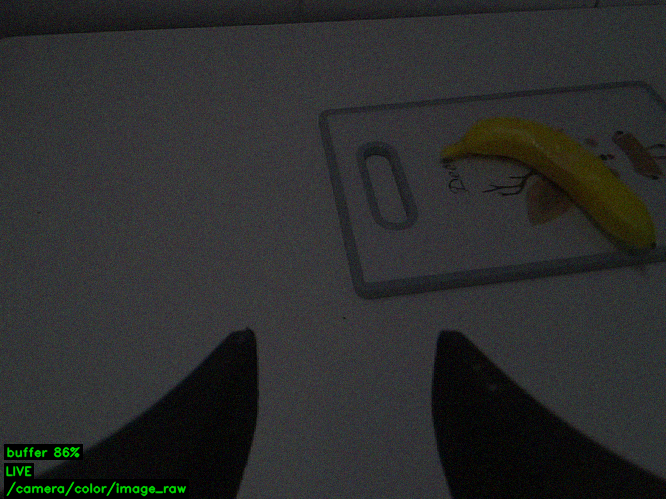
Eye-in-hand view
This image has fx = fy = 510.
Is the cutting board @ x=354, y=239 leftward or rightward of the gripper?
right
